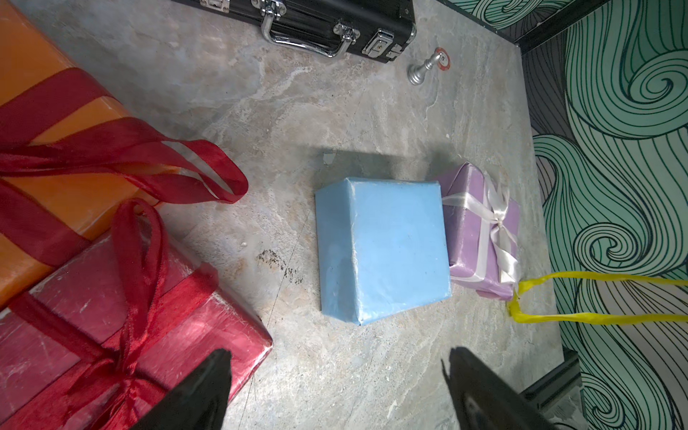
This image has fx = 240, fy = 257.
The red box seen at [82, 293] is at a depth of 0.137 m.
The light blue box seen at [378, 220] lies ahead of the gripper tips, along the gripper axis, by 0.152 m.
In the wrist camera view, aligning the jaws with the orange box seen at [82, 197] takes a move of 0.150 m to the left and 0.035 m up.
In the gripper's forward direction, the gap from the tips to the orange box seen at [82, 197] measures 0.069 m.
The left-right offset of the light blue box seen at [378, 220] with respect to the end effector is 0.039 m to the right.
